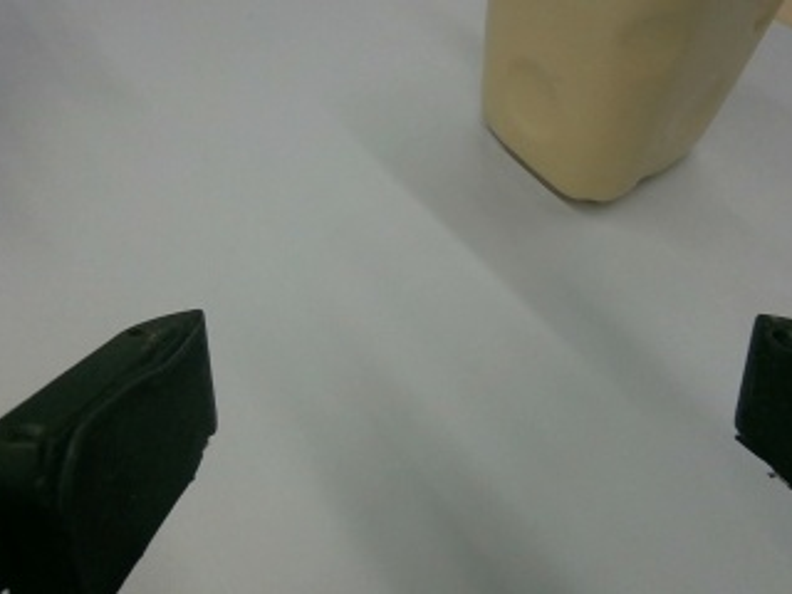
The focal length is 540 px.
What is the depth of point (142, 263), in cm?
22.4
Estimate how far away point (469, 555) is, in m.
0.168
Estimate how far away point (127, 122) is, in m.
0.265
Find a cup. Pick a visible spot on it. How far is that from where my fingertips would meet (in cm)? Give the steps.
Where the fingertips would meet: at (469, 327), depth ≈ 11.2 cm
Cup: at (615, 85), depth ≈ 17.4 cm
Forward = object depth - fingertip depth = 17.4 - 11.2 = 6.2 cm
Right of the fingertips ≈ 5.2 cm
Down from the fingertips ≈ -7.5 cm
Total distance = sqrt(forward^2 + right^2 + down^2) = sqrt(6.2^2 + 5.2^2 + (-7.5)^2) = 11.0 cm
